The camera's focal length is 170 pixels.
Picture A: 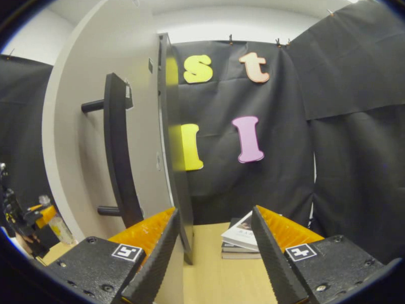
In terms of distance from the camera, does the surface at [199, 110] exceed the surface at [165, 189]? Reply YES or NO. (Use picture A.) YES
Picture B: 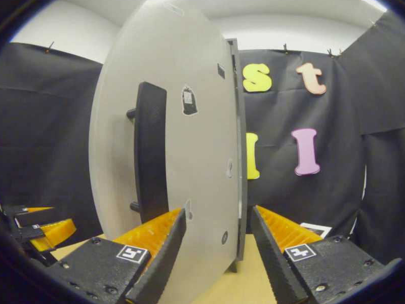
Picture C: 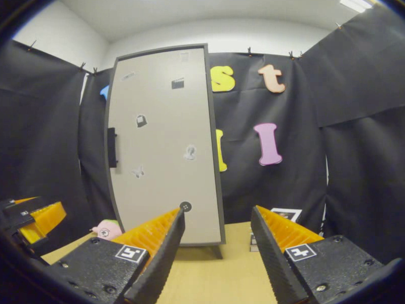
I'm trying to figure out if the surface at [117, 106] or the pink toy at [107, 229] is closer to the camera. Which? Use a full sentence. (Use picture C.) Of the surface at [117, 106] and the pink toy at [107, 229], the camera is closer to the surface at [117, 106].
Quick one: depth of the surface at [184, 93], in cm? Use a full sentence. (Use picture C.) Looking through the camera, the surface at [184, 93] is about 35.8cm away.
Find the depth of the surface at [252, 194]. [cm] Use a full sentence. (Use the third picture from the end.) Measured from the camera, the surface at [252, 194] is 95.7cm away.
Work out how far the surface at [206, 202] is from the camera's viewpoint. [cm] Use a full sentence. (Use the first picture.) From the lens, the surface at [206, 202] is about 96.0cm away.
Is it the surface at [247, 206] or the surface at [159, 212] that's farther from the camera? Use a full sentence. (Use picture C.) Of the surface at [247, 206] and the surface at [159, 212], the one farther from the camera is the surface at [247, 206].
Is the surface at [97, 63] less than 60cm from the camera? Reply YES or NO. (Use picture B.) NO
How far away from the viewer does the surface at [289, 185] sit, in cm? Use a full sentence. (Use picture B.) The scene depth at the surface at [289, 185] is 84.0cm.
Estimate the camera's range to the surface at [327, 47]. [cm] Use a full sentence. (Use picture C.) The surface at [327, 47] is at a depth of 63.6cm.
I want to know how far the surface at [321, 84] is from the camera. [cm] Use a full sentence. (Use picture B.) The distance between the camera and the surface at [321, 84] comes out to 77.2cm.
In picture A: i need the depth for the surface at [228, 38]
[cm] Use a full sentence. Measured from the camera, the surface at [228, 38] is 96.5cm away.
